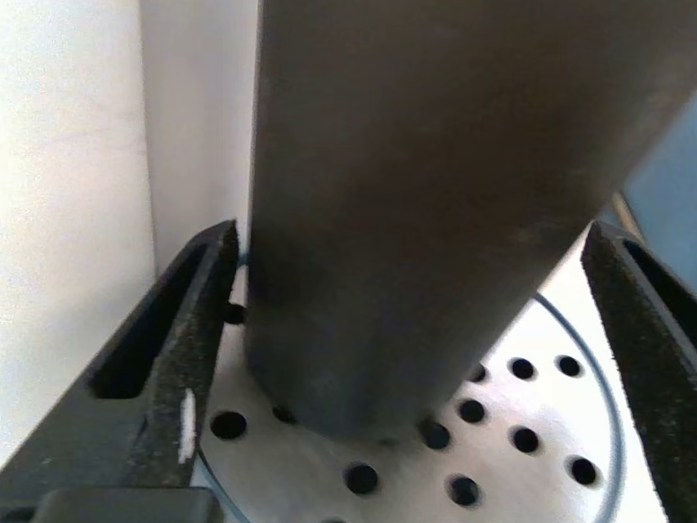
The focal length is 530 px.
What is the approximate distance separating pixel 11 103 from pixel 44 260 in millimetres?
32

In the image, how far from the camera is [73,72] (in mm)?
85

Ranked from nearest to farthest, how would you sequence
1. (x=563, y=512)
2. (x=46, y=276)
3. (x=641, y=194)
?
(x=46, y=276) < (x=563, y=512) < (x=641, y=194)

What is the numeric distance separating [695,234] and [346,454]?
63.5cm

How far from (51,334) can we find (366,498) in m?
0.084

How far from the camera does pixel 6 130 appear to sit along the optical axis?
0.271 ft

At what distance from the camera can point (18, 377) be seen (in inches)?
4.48

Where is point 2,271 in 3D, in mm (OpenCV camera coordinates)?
(-63, 2, 97)

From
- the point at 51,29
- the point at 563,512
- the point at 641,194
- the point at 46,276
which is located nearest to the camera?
the point at 51,29

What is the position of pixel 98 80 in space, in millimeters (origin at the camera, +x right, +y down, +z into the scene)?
(-42, -30, 89)

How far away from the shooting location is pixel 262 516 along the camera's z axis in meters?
0.129

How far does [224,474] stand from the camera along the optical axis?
136 mm

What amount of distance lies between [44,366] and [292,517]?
0.067 meters

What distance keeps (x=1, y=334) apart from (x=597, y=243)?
0.415 feet

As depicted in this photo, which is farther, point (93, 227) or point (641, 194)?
point (641, 194)

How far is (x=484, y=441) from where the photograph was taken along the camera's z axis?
0.153 meters

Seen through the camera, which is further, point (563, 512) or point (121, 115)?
point (563, 512)

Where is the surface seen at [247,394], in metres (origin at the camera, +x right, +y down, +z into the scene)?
(-0.029, 0.038, 0.152)

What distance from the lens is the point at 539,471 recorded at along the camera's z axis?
0.487 ft

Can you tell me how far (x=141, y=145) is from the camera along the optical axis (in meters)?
0.103

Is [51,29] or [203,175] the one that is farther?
[203,175]

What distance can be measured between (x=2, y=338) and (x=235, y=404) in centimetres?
6.2

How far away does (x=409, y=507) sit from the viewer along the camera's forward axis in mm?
135
